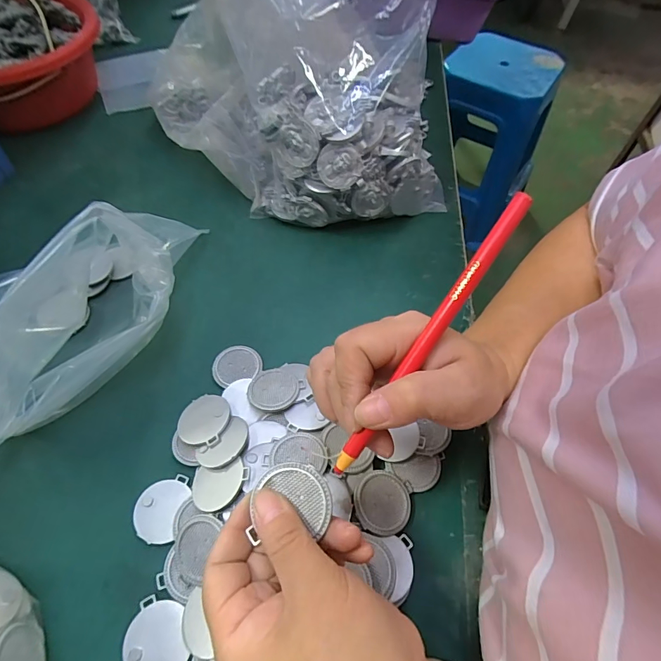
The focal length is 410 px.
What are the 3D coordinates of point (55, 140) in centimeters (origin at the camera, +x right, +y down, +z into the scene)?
(-33.5, -23.2, 49.5)

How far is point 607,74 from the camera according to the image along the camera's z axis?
1786 mm

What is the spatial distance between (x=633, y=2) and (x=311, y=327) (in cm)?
247.8

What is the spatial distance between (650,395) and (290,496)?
161 millimetres

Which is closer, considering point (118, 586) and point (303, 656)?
point (303, 656)

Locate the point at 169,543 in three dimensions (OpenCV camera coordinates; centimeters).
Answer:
(-10.8, 14.3, 27.2)

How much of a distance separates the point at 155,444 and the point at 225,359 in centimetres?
8.4

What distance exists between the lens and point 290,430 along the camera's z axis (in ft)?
0.989

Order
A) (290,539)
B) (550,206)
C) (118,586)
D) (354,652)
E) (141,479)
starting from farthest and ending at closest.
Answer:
1. (550,206)
2. (141,479)
3. (118,586)
4. (290,539)
5. (354,652)

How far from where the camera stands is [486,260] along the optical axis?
0.634 feet

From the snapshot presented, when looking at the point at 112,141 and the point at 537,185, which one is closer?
the point at 112,141

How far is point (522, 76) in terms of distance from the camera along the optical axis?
1.003 metres

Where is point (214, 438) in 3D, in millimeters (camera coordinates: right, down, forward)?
(-84, 78, 295)

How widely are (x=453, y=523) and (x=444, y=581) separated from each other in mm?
37

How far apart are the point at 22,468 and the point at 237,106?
16.98 inches

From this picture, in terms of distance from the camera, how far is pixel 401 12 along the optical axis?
0.329 m

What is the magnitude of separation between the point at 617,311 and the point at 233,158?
38.8 cm

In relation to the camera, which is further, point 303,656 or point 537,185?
point 537,185

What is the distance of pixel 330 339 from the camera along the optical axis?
0.360 meters

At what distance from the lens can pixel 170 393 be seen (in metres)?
0.332

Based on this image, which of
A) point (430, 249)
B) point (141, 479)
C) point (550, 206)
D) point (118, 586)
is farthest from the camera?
point (550, 206)

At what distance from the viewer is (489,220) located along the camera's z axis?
1347mm

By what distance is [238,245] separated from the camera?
42.2 cm
